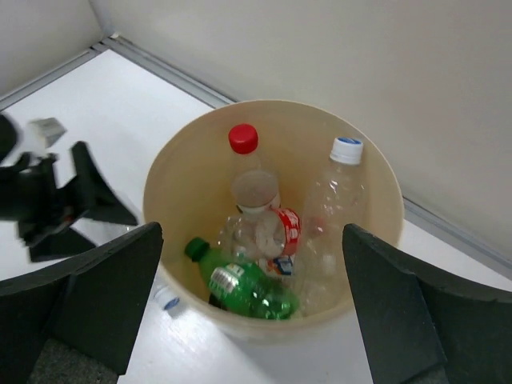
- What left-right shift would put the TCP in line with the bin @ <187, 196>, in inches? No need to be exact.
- 3 inches left, more or less.
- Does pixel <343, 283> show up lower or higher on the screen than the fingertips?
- Pixel <343, 283> is lower in the photo.
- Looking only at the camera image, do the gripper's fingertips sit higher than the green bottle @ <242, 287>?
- Yes.
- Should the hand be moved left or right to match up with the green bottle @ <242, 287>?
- Left, as far as I can tell.
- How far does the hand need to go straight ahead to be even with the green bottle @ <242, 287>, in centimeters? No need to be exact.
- It's 6 centimeters.
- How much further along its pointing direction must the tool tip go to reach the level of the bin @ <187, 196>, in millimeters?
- Estimated 141 millimeters.
